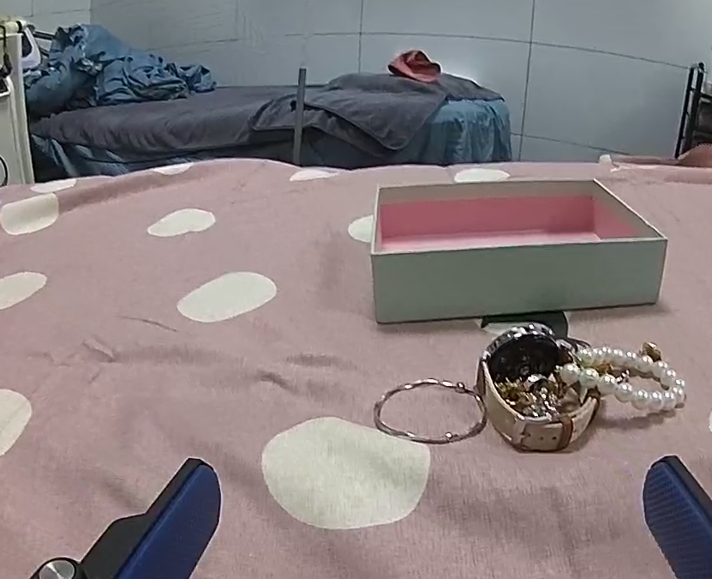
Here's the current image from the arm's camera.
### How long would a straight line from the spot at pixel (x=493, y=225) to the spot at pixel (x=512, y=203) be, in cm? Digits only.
2.7

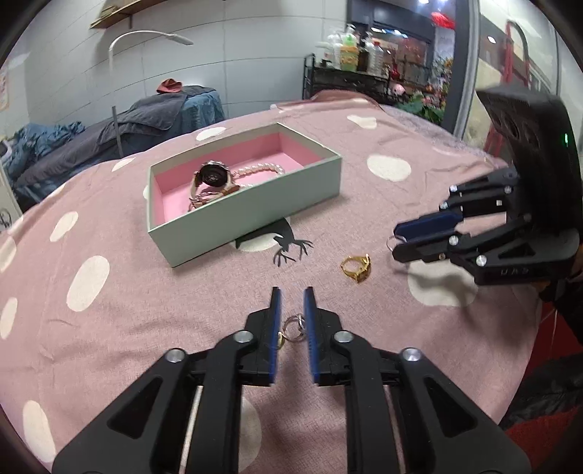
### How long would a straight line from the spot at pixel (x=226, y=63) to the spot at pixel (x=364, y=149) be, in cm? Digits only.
128.6

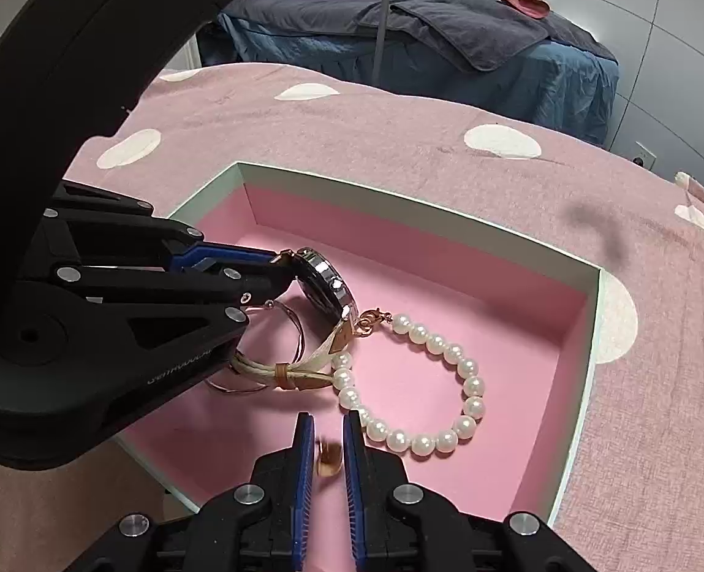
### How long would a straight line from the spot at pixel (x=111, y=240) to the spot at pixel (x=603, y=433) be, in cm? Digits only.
21.7

